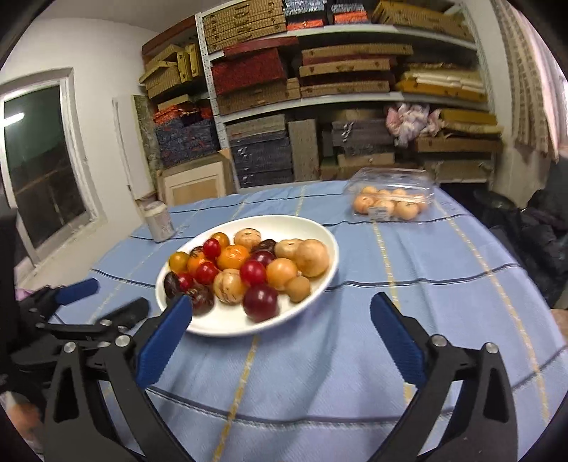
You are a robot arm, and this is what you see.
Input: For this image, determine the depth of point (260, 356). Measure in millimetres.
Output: 192
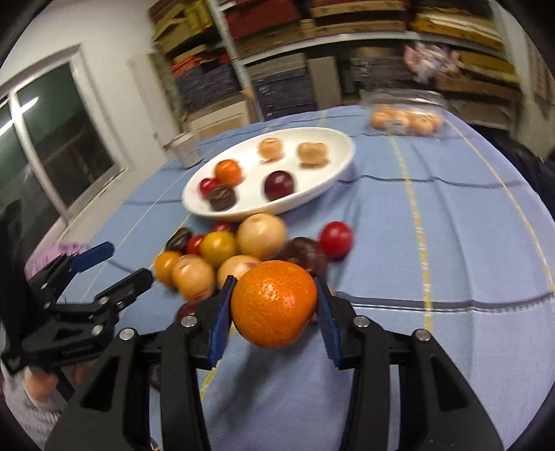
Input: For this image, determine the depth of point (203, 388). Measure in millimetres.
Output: 122
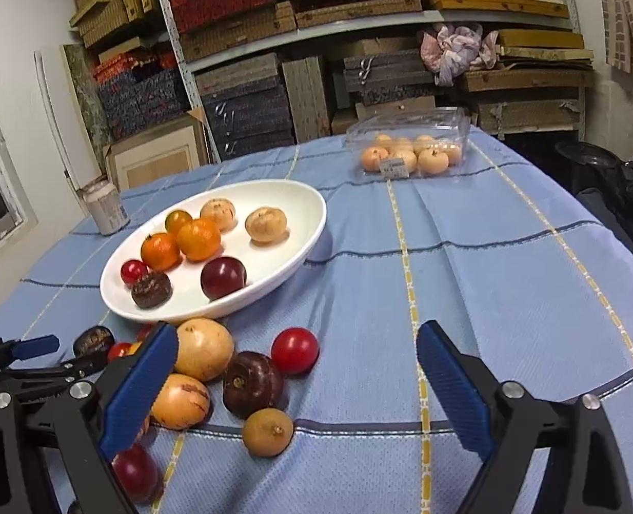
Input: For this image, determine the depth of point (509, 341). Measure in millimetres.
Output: 176
